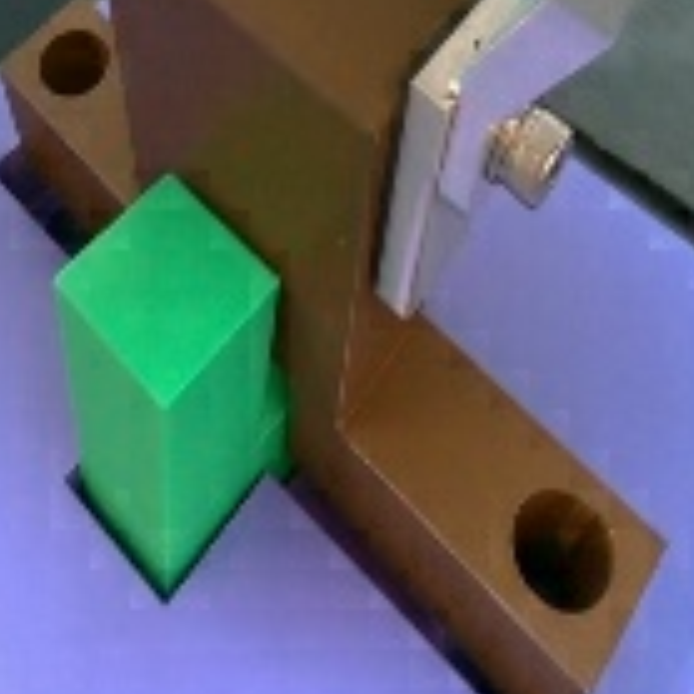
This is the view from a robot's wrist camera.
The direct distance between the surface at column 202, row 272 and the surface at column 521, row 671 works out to 0.09 meters.
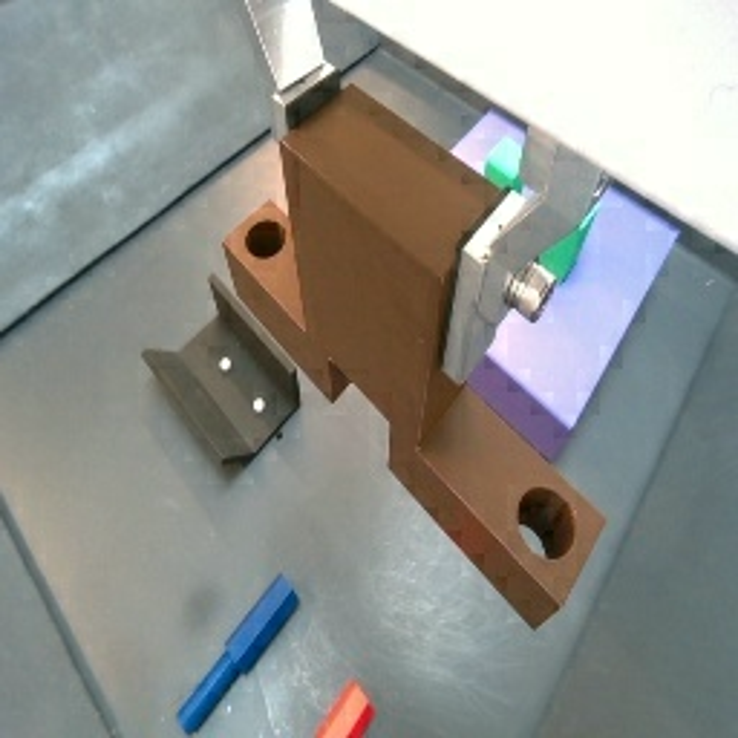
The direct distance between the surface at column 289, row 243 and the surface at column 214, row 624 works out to 0.26 meters.
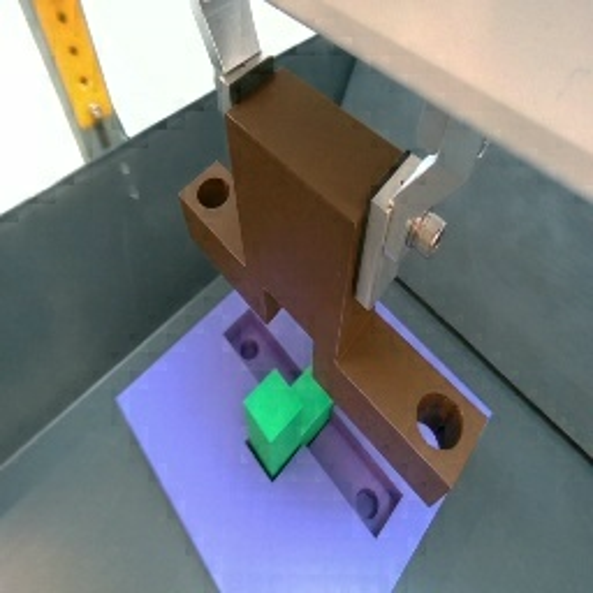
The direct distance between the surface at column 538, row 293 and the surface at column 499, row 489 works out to 0.15 meters.
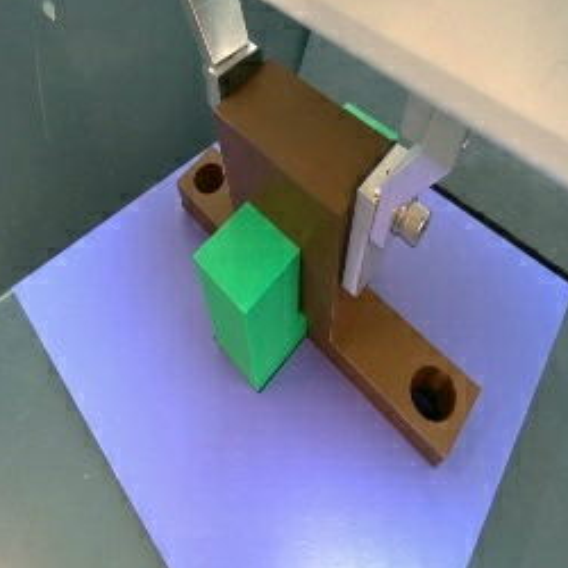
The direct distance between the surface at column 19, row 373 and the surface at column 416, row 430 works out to 0.24 meters.
